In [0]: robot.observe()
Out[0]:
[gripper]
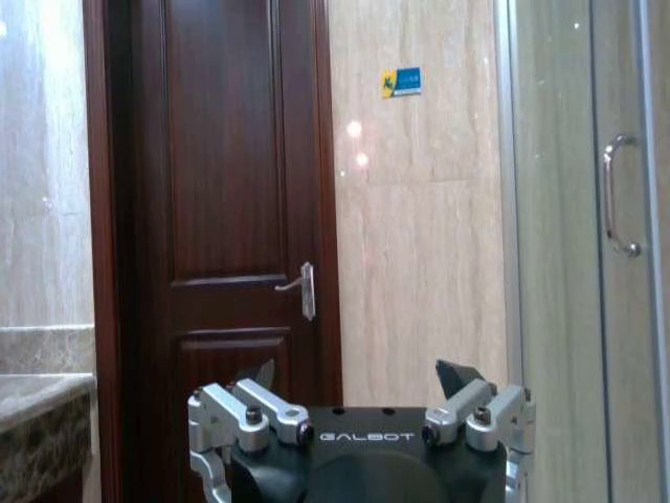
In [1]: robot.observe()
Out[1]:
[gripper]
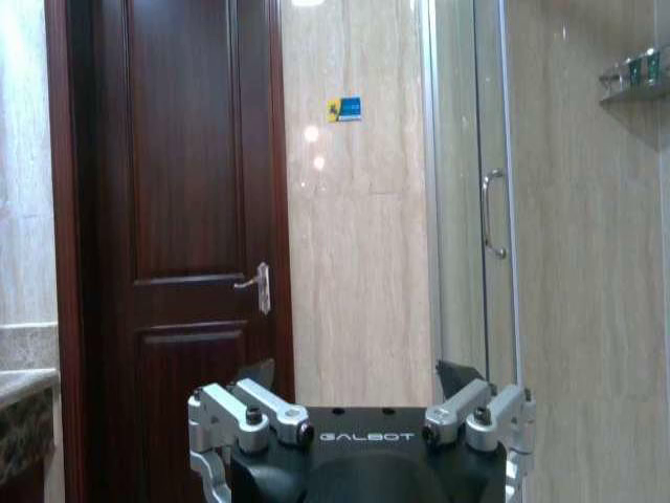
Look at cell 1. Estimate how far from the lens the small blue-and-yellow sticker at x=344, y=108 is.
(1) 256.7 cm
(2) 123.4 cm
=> 2
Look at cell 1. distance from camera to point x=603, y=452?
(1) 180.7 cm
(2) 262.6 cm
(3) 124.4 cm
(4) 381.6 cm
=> 3
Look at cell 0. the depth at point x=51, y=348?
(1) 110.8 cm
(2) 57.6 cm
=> 1
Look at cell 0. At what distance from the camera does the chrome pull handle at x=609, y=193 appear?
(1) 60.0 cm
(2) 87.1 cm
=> 1
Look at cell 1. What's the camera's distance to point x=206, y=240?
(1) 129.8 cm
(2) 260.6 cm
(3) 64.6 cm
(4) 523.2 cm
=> 1
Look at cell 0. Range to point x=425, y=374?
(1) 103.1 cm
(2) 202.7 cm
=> 1
